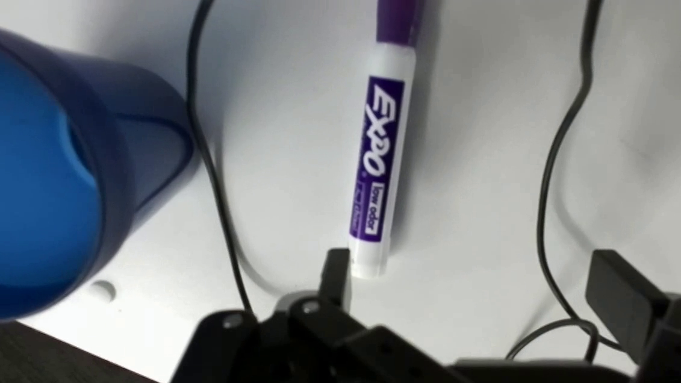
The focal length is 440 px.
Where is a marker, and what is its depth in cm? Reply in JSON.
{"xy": [379, 150], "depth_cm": 17.3}
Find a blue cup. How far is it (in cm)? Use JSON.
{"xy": [114, 150], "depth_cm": 11.7}
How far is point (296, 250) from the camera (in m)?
0.204
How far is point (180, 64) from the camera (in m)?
0.182
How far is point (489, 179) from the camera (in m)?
0.194
